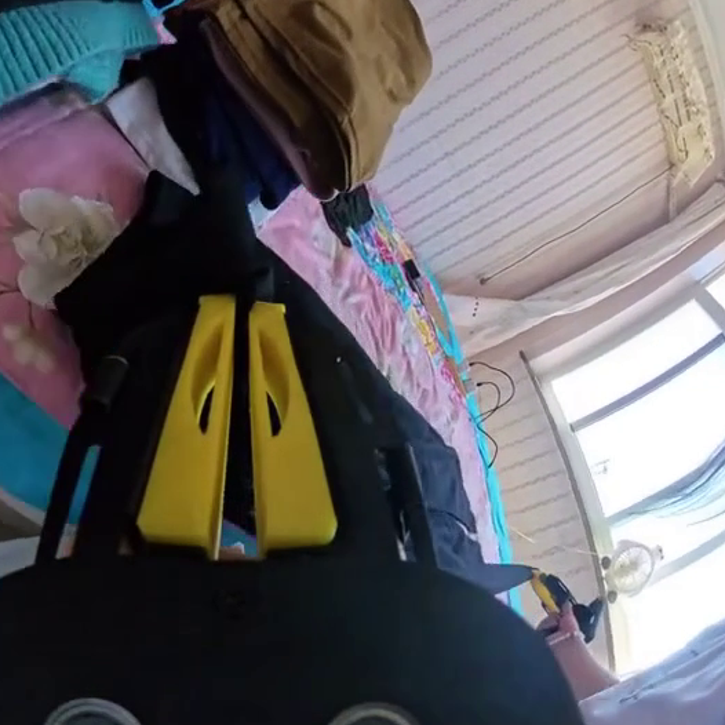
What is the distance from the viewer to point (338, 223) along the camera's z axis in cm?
94.4

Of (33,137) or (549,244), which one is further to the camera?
(549,244)

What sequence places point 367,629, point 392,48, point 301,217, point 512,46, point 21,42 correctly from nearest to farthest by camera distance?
point 367,629 < point 21,42 < point 392,48 < point 301,217 < point 512,46

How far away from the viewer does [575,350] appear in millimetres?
2420

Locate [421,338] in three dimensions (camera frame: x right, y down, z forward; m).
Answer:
(0.204, -0.079, 1.365)

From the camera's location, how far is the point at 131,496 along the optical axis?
0.061 metres

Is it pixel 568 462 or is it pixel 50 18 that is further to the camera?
pixel 568 462

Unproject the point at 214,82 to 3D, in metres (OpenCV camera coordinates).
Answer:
(-0.130, -0.271, 0.291)

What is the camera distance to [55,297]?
20.7cm

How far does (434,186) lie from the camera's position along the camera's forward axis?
6.728 feet

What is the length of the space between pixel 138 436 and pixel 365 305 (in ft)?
2.703

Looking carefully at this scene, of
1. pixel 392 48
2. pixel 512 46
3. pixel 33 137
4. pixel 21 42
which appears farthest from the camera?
pixel 512 46

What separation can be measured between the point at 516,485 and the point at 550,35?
228.6 cm

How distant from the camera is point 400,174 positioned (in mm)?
1981

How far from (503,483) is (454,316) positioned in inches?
40.19

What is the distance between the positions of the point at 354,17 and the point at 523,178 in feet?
6.694

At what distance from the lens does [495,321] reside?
8.203 ft

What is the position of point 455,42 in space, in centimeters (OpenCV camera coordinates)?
(56.0, -146.9, 147.0)

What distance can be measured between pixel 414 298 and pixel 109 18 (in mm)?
1438

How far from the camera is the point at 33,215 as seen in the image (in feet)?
0.646

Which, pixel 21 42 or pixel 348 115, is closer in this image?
pixel 21 42

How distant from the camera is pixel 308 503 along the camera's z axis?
0.234ft

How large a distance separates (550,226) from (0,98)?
8.670 feet
